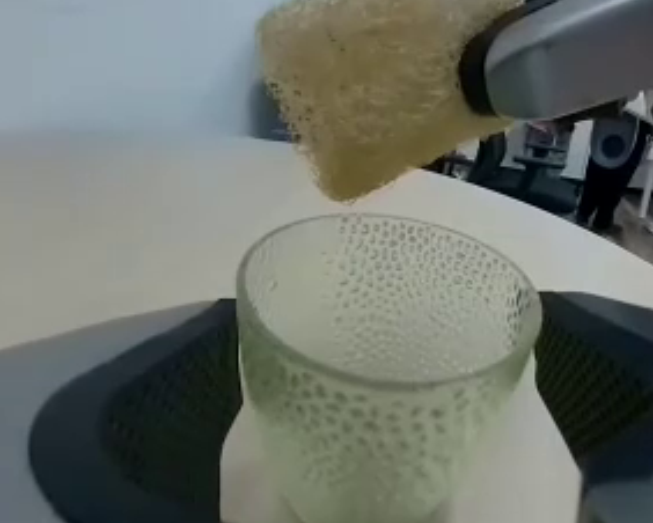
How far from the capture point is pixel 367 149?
8.2 centimetres

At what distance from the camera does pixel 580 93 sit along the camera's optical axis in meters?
0.06

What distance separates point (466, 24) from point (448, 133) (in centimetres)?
2.8

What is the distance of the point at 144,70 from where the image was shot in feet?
2.17

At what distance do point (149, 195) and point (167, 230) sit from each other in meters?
0.09

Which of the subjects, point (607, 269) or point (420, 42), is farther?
point (607, 269)

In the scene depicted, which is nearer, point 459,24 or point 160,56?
point 459,24

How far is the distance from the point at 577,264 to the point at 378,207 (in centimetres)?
22.1

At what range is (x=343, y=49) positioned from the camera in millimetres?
63

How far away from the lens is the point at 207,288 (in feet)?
0.79

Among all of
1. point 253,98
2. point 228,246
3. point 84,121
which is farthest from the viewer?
point 253,98

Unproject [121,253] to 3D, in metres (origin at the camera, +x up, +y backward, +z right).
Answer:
(-0.002, -0.265, -0.156)

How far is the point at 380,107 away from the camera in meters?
0.07

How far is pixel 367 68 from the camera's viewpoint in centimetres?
6.5

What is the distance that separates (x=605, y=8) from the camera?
0.04m

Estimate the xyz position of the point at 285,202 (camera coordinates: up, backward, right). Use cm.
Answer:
(6.4, -39.2, -4.6)

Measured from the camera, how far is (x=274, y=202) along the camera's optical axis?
391 mm

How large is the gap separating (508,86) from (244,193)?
1.229 ft

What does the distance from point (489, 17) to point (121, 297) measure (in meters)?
0.24

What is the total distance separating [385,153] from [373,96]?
0.056 ft

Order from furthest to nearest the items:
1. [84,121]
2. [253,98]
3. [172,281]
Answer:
[253,98]
[84,121]
[172,281]

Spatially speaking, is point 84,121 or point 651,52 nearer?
point 651,52

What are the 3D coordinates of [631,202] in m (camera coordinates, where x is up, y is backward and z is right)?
(0.333, -2.558, 2.829)
